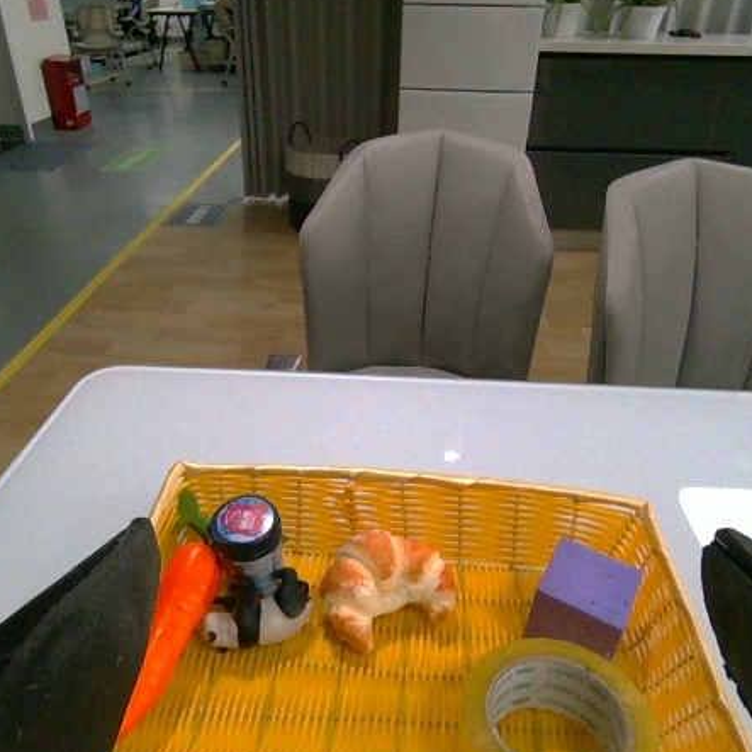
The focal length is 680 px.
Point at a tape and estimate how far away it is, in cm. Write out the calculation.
Position in the image: (538, 674)
Endpoints: (464, 720), (656, 720)
Span in the image = 656 - 464 = 192 px
True span: about 10.8 cm
Distance from the camera = focal length * true span / span in the image = 680 * 10.8 / 192 = 38.3 cm
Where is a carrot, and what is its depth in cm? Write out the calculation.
Position in the image: (187, 589)
Endpoints: (131, 731), (206, 545)
Span in the image = sqrt((206 - 131)^2 + (731 - 545)^2) = 201 px
True span: about 12.3 cm
Distance from the camera = focal length * true span / span in the image = 680 * 12.3 / 201 = 41.6 cm
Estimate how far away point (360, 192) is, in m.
1.045
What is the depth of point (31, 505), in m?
0.627
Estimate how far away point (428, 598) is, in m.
0.480
